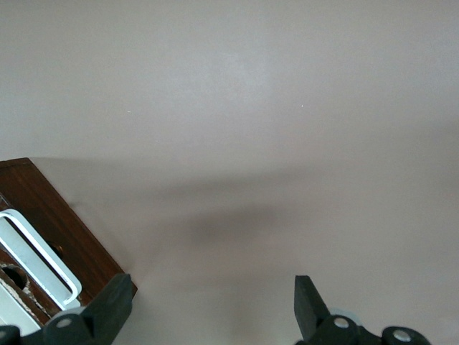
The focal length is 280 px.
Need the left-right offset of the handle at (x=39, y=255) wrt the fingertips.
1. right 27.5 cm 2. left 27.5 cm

2.

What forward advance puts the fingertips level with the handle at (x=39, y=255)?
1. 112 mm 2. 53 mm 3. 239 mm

3.

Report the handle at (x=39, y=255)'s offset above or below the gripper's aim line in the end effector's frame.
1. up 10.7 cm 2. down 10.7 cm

2.

